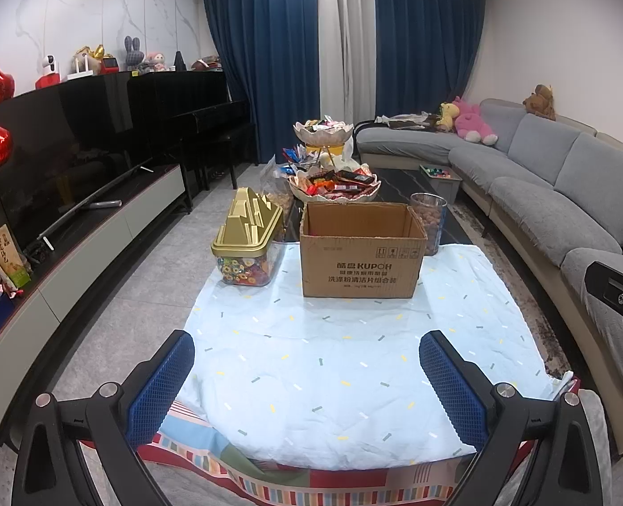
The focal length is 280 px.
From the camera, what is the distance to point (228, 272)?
0.585m

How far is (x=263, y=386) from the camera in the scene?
39.6cm

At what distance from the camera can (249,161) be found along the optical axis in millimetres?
2853

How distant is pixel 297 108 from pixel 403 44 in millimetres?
1343

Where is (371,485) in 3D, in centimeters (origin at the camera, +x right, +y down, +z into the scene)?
(10.4, 39.4, 33.3)

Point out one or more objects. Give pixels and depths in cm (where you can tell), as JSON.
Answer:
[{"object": "pale blue cloth", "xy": [355, 353], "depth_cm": 44.7}, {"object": "striped cloth", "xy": [355, 487], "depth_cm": 33.1}, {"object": "television", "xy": [65, 152]}]

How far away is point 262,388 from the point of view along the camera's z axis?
0.393m

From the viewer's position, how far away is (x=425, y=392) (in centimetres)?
36.7

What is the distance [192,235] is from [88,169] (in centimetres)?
80.2

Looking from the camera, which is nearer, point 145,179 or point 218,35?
point 145,179

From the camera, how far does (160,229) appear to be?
1.679m

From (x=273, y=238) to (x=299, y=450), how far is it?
43.4 centimetres

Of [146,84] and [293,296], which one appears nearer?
[293,296]

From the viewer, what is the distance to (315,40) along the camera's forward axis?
6.983ft

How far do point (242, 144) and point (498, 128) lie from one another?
95.73 inches

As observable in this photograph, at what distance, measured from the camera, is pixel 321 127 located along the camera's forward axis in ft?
2.626

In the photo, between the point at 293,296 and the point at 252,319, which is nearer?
the point at 252,319

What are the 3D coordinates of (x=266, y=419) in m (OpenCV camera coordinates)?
(-0.066, 0.246, 0.347)
